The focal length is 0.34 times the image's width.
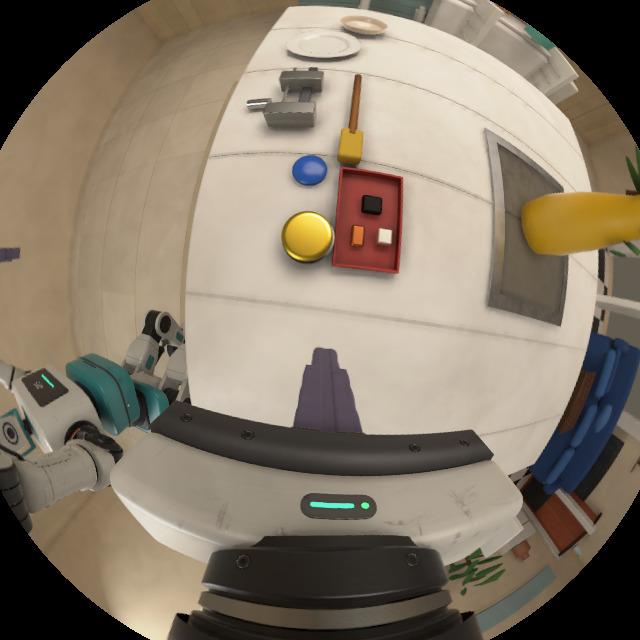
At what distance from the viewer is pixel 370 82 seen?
1.087 ft

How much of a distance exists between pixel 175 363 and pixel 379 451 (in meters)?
0.855

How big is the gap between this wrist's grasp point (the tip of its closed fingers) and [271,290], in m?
0.285

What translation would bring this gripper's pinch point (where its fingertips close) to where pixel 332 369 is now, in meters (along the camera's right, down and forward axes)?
(0.005, -0.002, -0.051)

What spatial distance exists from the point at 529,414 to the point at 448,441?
0.969 meters

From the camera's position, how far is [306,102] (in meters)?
0.309

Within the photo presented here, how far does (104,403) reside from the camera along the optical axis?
1.078 feet

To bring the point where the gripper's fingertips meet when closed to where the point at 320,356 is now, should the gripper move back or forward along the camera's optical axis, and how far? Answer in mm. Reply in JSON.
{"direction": "back", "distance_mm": 27}

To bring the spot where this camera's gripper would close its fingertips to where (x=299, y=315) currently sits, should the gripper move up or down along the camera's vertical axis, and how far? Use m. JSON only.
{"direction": "up", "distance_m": 0.047}

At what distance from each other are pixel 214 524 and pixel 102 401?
2.063ft

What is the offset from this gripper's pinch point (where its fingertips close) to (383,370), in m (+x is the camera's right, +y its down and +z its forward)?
(0.143, 0.079, 0.277)

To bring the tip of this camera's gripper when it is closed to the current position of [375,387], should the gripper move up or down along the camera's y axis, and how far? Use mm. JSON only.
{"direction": "down", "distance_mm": 122}

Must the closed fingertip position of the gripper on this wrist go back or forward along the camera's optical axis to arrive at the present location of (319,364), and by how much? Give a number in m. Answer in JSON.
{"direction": "back", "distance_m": 0.045}

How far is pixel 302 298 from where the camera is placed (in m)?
0.453

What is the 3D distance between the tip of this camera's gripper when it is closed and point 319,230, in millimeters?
263

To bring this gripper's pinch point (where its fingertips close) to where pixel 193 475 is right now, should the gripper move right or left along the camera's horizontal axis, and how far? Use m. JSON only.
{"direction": "left", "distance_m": 0.037}

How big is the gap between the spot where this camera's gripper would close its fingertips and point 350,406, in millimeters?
97

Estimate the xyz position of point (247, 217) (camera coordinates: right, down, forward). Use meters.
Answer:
(-0.157, -0.222, 0.420)

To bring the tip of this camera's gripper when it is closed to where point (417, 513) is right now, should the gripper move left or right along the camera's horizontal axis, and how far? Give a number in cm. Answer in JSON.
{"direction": "right", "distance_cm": 2.1}

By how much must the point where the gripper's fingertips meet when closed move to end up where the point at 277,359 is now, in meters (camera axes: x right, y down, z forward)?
(-0.099, 0.051, 0.275)
